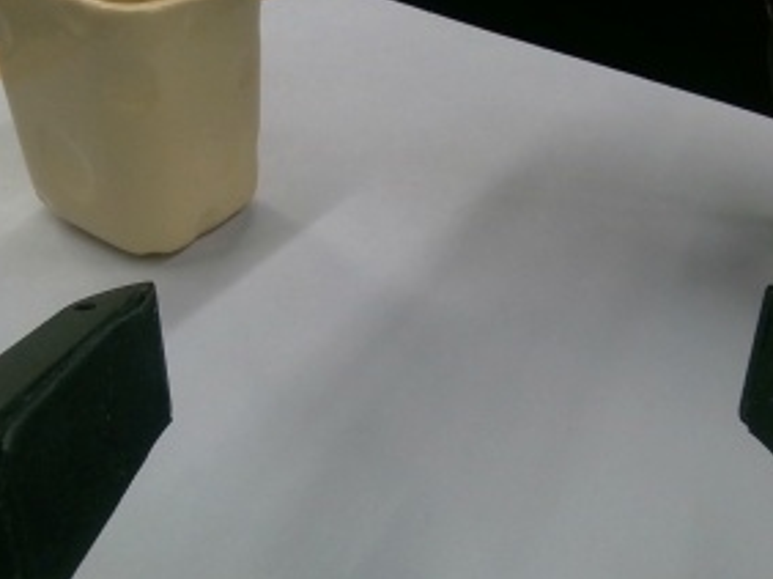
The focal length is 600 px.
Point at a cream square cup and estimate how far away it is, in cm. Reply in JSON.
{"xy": [124, 45], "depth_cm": 20.2}
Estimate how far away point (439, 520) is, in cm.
19.9
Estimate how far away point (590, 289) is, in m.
0.30
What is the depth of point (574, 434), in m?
0.23
